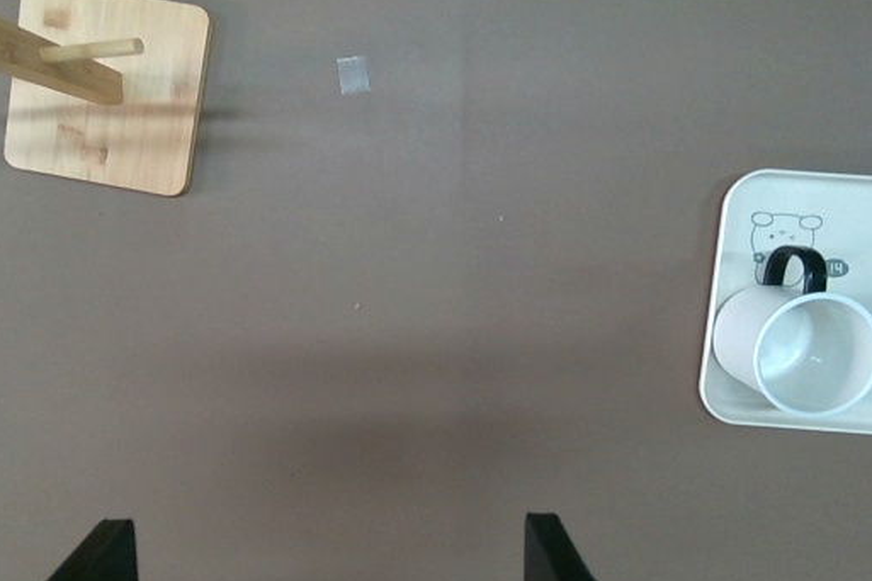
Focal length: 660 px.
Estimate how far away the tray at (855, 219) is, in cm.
57.0
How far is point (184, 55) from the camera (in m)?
0.550
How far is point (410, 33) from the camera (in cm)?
54.8
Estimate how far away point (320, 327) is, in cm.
58.0
